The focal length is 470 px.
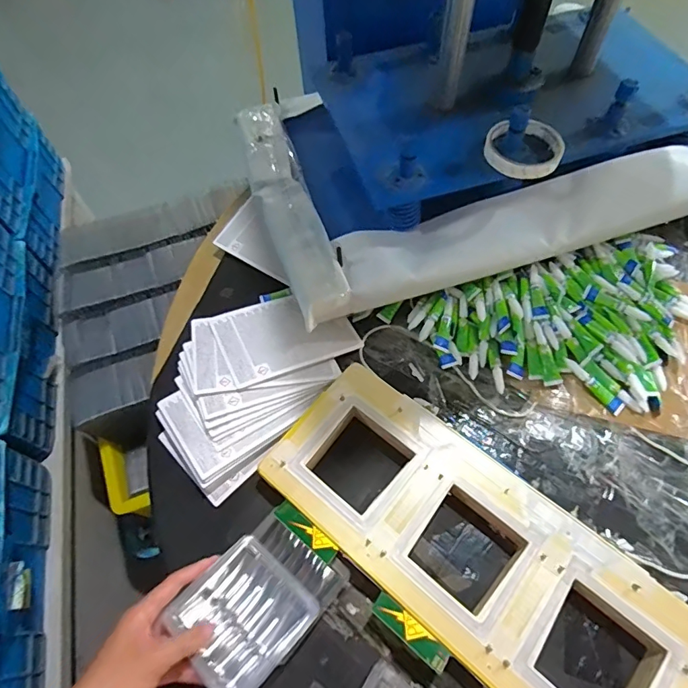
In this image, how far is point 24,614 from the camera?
605 millimetres

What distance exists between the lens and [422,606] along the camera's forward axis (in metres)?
0.43

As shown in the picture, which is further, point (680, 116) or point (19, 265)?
point (19, 265)

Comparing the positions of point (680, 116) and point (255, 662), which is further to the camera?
point (680, 116)

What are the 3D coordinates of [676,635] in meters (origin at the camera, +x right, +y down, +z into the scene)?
(0.294, 0.258, 0.411)

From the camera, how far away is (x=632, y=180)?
1.867 ft

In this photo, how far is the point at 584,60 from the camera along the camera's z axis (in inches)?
23.98

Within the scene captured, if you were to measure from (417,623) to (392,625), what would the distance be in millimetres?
22

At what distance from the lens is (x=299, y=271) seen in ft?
1.91

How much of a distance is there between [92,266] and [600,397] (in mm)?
830

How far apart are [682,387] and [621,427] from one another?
0.10 m

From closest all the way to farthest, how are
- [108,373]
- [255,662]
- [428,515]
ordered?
[255,662]
[428,515]
[108,373]

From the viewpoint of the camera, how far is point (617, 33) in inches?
23.34

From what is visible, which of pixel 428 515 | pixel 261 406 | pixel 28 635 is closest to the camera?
pixel 428 515

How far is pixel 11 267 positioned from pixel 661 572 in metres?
0.97

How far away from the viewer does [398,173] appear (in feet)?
1.75

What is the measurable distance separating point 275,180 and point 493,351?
0.37 metres

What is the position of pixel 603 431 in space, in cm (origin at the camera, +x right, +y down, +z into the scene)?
(29.9, 10.0, 53.4)

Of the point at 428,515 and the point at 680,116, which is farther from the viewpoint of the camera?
the point at 680,116

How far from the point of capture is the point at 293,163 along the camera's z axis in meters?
0.64

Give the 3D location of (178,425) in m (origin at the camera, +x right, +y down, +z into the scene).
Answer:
(-0.192, 0.095, 0.543)

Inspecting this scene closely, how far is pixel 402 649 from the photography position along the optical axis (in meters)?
0.44

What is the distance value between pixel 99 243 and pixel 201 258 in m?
0.29
